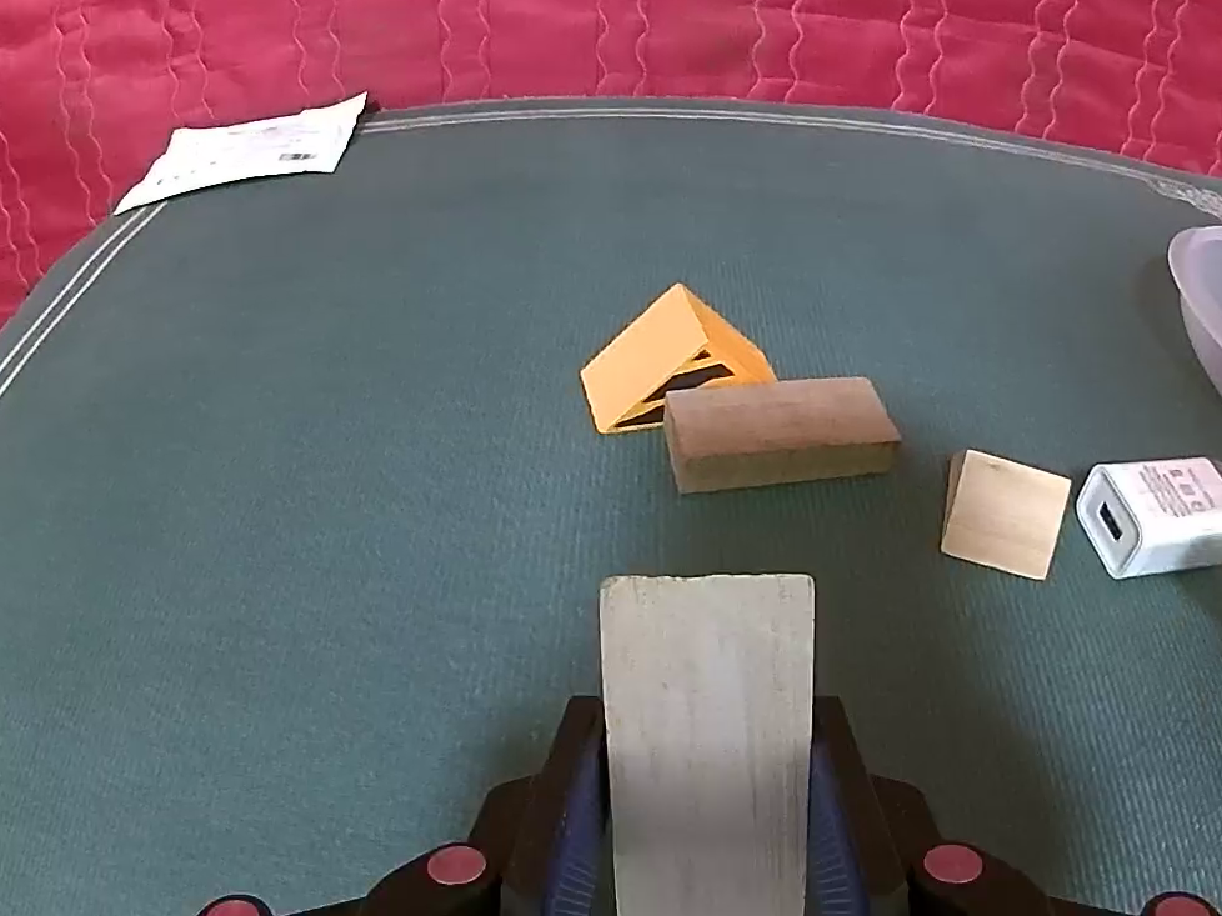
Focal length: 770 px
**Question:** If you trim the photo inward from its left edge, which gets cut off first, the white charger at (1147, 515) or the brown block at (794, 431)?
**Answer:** the brown block

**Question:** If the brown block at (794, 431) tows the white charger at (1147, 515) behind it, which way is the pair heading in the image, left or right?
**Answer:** left

